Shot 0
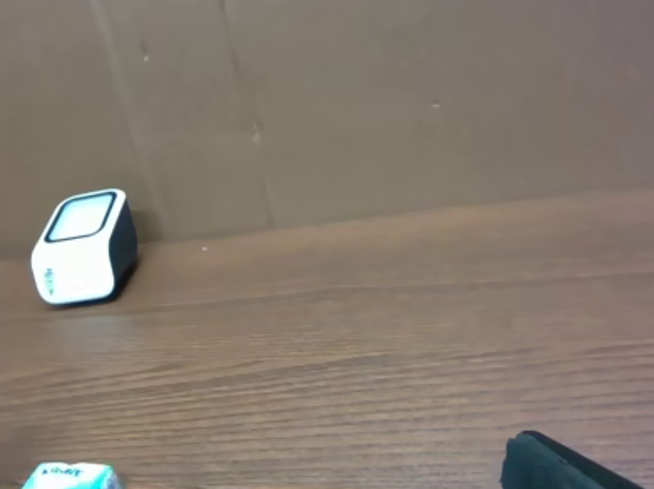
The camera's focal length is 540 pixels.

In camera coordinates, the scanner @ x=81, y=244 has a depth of 538 mm.
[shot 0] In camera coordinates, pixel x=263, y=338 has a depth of 453 mm.
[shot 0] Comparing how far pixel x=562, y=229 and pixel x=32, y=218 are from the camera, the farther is pixel x=32, y=218.
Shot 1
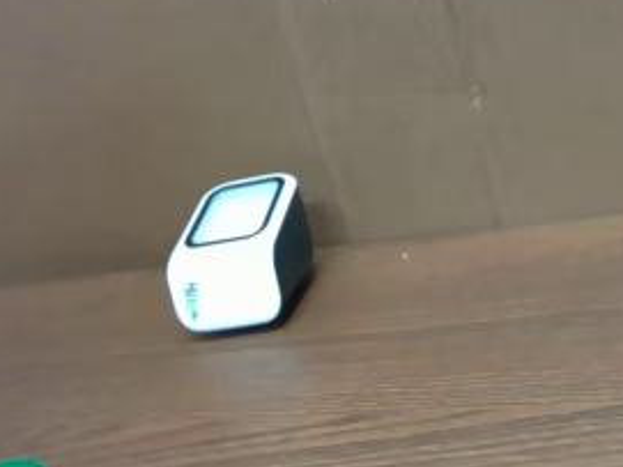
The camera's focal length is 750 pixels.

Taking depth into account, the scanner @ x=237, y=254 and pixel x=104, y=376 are 142 mm apart.
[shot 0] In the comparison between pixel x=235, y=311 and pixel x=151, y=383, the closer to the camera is pixel x=151, y=383.
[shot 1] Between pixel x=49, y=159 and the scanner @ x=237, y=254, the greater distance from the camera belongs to pixel x=49, y=159.
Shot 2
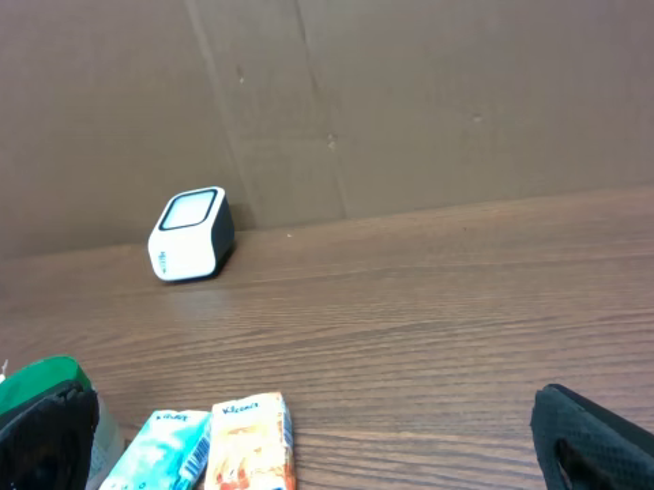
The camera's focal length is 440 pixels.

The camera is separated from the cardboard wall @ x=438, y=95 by 545 mm.
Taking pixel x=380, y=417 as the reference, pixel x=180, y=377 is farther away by 91 mm.
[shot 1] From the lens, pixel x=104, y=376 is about 610 mm away.
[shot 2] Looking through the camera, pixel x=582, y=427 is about 81 mm away.
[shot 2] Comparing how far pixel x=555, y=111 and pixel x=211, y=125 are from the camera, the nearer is pixel x=555, y=111.
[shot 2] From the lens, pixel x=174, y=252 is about 562 mm away.
